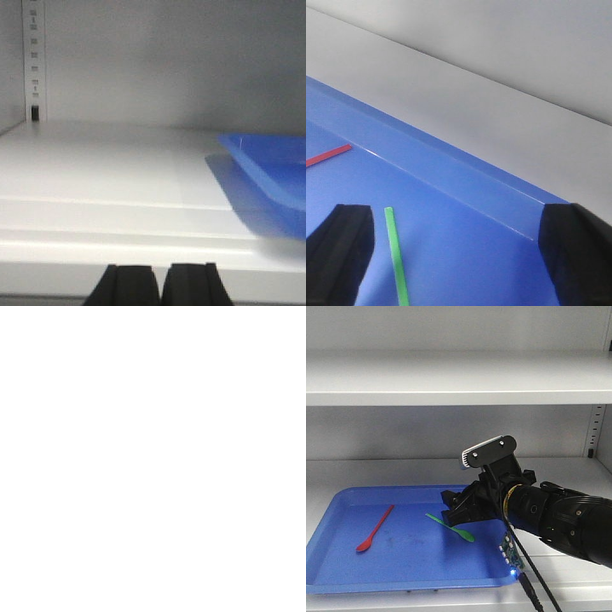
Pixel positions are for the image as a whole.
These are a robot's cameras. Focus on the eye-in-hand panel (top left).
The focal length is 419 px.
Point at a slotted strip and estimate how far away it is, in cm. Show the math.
Location: (33, 59)
Endpoints: (24, 61), (45, 60)
Size in the image = sqrt((45 - 24)**2 + (61 - 60)**2) = 21 px
Physical size ~ 3.0 cm
Depth = focal length * physical size / size in the image = 419 * 3.0 / 21 = 59.9 cm
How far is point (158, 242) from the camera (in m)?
0.275
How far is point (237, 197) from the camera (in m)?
0.357
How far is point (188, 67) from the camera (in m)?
0.641
